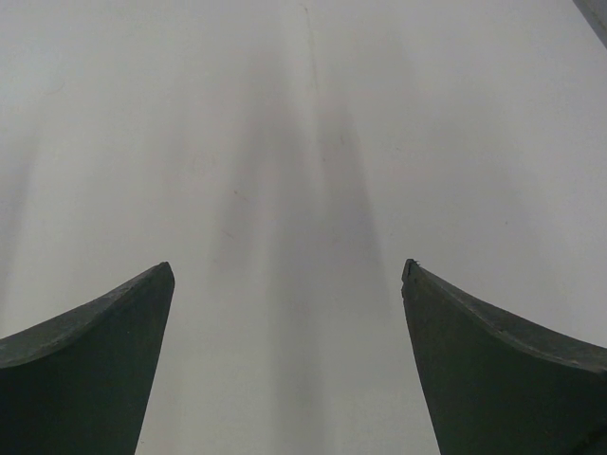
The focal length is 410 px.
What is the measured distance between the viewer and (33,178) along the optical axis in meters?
0.29

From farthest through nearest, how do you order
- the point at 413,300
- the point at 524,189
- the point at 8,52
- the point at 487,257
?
the point at 8,52 > the point at 524,189 > the point at 487,257 > the point at 413,300

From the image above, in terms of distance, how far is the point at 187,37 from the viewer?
35.7 centimetres

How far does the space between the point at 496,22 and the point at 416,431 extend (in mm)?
321

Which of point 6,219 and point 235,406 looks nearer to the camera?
point 235,406

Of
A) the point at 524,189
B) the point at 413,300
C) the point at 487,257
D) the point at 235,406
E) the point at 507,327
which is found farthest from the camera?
the point at 524,189

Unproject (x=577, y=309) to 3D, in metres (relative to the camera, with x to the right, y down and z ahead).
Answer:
(0.146, 0.044, 0.220)

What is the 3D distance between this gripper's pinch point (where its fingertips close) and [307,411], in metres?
0.09

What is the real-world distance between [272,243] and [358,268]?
0.05 m

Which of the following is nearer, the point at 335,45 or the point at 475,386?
the point at 475,386

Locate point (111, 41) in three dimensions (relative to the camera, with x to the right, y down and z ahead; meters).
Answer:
(-0.174, -0.169, 0.362)

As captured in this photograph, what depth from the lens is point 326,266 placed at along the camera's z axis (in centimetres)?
24.2

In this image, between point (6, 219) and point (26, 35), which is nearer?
point (6, 219)

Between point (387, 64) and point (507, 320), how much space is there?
0.893 feet

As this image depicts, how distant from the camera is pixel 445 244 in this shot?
0.24m

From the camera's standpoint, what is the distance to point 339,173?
273 millimetres

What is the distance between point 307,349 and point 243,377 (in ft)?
0.12

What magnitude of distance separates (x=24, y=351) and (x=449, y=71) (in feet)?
1.06

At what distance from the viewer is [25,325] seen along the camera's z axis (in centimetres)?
23.5

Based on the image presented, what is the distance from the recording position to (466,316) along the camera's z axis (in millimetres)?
99

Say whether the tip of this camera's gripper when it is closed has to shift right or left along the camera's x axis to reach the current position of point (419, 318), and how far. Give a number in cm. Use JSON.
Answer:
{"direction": "right", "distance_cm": 4.3}

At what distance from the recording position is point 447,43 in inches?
13.01

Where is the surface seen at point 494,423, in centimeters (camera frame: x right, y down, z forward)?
(4.0, 4.1, 8.5)

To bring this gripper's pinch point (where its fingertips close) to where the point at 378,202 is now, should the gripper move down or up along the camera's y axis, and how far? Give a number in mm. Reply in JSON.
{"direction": "up", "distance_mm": 33}

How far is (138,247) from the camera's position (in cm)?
25.6

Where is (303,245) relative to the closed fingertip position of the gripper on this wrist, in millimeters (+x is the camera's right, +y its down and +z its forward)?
(5, -6, 100)

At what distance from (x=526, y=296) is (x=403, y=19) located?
251mm
